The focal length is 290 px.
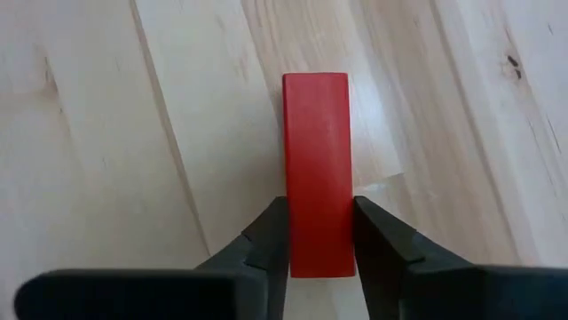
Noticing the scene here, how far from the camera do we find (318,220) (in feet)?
0.32

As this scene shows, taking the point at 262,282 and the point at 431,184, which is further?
the point at 431,184

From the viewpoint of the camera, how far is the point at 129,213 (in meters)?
0.12

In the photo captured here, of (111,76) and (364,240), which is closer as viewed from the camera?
(364,240)

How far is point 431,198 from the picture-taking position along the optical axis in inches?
4.65

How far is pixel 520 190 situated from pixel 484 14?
0.244ft

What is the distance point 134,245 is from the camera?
121mm

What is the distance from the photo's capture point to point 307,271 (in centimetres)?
9.8

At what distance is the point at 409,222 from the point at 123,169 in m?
0.12

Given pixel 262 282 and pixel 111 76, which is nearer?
pixel 262 282

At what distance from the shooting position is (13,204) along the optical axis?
12.3 centimetres

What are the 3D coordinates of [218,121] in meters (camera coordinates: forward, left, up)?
(0.122, 0.029, 0.017)

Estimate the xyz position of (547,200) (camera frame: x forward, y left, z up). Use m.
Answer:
(0.117, -0.106, -0.016)

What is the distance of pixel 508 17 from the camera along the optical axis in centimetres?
11.9

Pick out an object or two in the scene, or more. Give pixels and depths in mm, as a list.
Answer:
- small red rectangular block [316, 169]: 99 mm

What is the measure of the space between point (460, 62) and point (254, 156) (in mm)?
94

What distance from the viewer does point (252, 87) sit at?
0.12 m

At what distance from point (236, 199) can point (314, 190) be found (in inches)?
1.50
